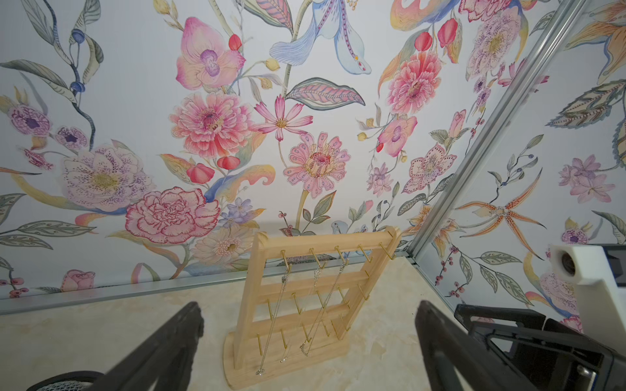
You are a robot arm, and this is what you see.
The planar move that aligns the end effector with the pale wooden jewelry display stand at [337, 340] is six centimetres right and thirty-eight centimetres down.
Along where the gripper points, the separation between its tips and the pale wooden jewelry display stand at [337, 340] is twenty-two centimetres.
